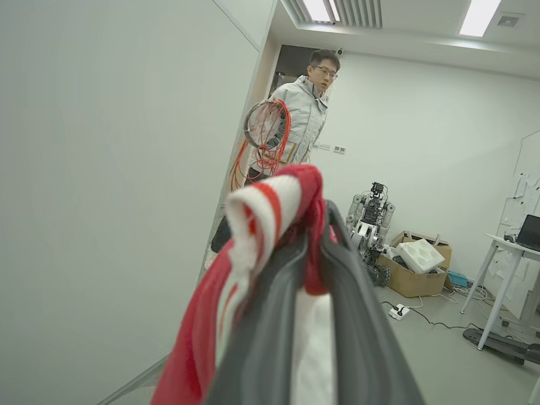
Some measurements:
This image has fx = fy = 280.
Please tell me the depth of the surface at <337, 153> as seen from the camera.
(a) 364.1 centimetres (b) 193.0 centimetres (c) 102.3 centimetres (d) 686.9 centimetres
(a)

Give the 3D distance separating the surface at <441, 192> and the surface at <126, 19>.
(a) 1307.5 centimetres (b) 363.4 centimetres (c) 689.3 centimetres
(b)

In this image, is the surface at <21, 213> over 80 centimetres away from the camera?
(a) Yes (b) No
(b)

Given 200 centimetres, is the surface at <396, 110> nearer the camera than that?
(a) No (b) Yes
(a)

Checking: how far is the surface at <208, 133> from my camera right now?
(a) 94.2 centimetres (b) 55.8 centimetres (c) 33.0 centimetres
(a)

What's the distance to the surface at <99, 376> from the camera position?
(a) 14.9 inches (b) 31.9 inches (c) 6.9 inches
(b)

